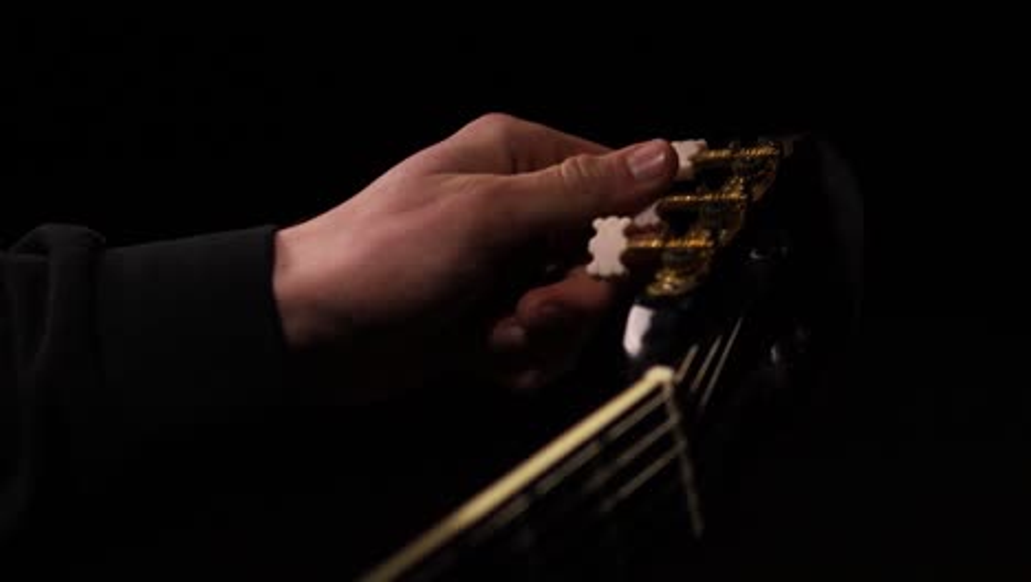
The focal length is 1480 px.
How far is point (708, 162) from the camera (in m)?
0.631
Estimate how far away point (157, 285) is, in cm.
60.7
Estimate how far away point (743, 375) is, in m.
0.537
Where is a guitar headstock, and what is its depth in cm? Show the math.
Location: (730, 265)
Opposite edges: (631, 380), (814, 142)
Apparent size = √((814 - 631)² + (380 - 142)²) = 300 px
Real size ≈ 11.5 cm
Distance from the camera = focal length × real size / apparent size = 1480 × 11.5 / 300 = 56.7 cm
